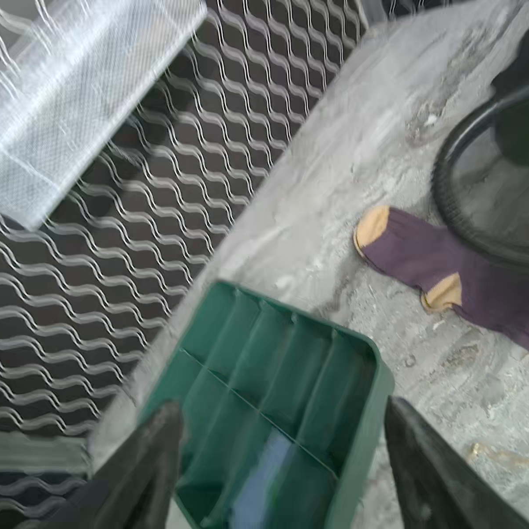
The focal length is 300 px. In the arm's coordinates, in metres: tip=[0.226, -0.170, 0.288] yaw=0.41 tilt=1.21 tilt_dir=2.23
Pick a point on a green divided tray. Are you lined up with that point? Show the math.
Green divided tray: pixel (263, 370)
Where the gripper would land if lowered vertically: (448, 470)
Offset right in the image ≈ -0.200 m
Offset up in the image ≈ 0.116 m
Image right, in the arm's axes = (cos(yaw), sin(yaw)) = (cos(0.41), sin(0.41)) = (0.917, 0.399)
Image up, in the arm's axes = (-sin(yaw), cos(yaw)) = (-0.399, 0.917)
Move = offset right * image right + offset up * image up = -0.200 * (0.917, 0.399) + 0.116 * (-0.399, 0.917) = (-0.230, 0.027) m
Target = tip + move = (0.226, -0.170) + (-0.230, 0.027) = (-0.004, -0.143) m
Length of the move = sqrt((-0.230)^2 + 0.027^2) = 0.232 m
Lined up (within 0.02 m)? 0.232 >= 0.02, so no
